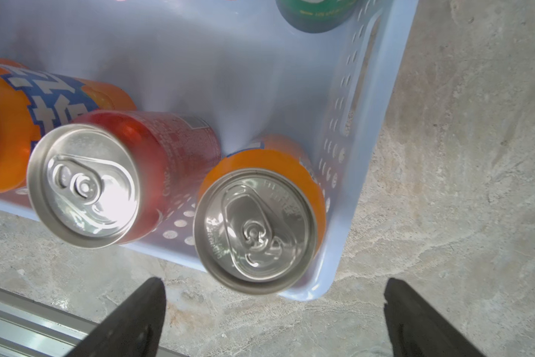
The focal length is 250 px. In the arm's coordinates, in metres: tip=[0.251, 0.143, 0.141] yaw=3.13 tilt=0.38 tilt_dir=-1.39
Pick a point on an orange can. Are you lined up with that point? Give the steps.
Orange can: pixel (261, 201)
Spot straight below the gripper: (277, 270)
Gap right in the image ≈ -0.007 m
Gap up in the image ≈ 0.028 m
Image right, in the arm's axes = (cos(yaw), sin(yaw)) = (cos(3.13), sin(3.13)) = (-1.000, 0.012)
Image up, in the arm's axes = (-sin(yaw), cos(yaw)) = (-0.012, -1.000)
Move = gap right · image right + gap up · image up = -0.007 · (-1.000, 0.012) + 0.028 · (-0.012, -1.000) = (0.007, -0.028) m
Goal = tip + move = (0.251, 0.143) + (0.007, -0.028) = (0.258, 0.115) m
Length of the move = √(0.007² + (-0.028)²) = 0.029 m
Lined up (within 0.02 m)? 0.029 ≥ 0.02, so no
